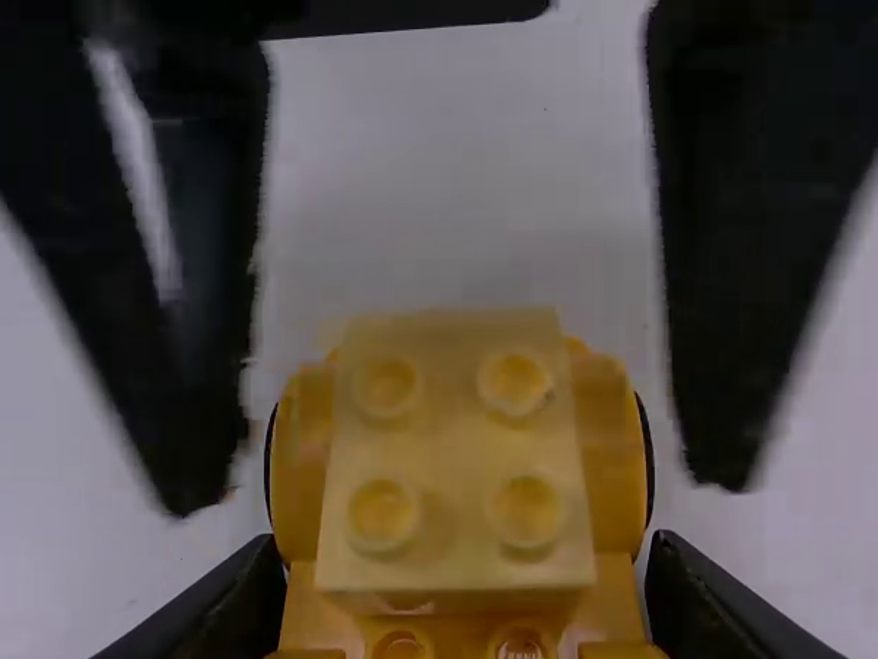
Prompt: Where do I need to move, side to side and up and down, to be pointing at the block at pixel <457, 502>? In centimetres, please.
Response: left 0.1 cm; up 2.6 cm

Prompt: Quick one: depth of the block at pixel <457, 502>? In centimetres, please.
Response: 7.0 cm

